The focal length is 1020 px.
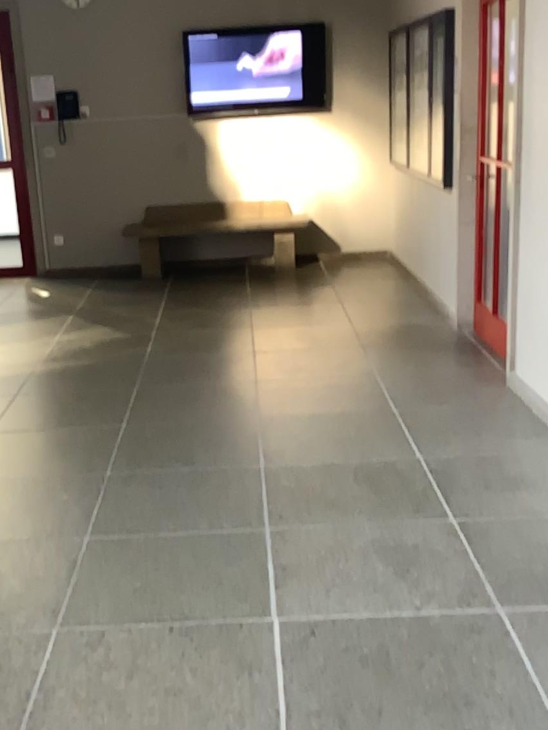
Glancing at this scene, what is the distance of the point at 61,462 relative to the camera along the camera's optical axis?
4.58 metres

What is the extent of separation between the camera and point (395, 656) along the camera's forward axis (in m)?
2.96

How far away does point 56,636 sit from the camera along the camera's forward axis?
10.2ft

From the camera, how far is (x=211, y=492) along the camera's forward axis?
13.8 feet

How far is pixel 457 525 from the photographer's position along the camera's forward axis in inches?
150

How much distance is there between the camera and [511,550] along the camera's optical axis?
360cm

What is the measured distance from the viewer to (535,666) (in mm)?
2892

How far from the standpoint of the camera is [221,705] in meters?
2.76

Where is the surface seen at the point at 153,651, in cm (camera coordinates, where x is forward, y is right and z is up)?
(302, -36, -85)

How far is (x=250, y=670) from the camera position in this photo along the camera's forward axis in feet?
9.56
